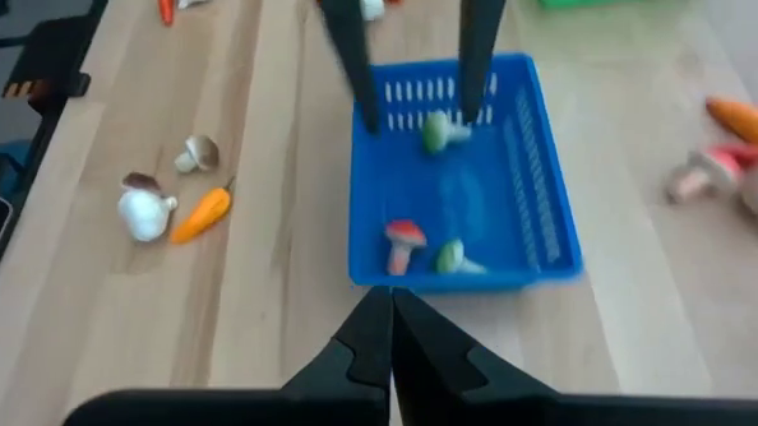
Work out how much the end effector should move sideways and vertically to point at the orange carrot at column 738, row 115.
right by 0.244 meters / up by 0.032 meters
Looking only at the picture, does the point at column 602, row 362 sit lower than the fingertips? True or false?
true
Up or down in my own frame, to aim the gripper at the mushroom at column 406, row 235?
down
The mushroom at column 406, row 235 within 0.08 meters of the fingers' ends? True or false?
false
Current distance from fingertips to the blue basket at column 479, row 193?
about 0.193 meters
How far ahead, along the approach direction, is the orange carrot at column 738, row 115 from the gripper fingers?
about 0.189 meters
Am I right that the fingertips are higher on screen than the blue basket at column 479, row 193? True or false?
false
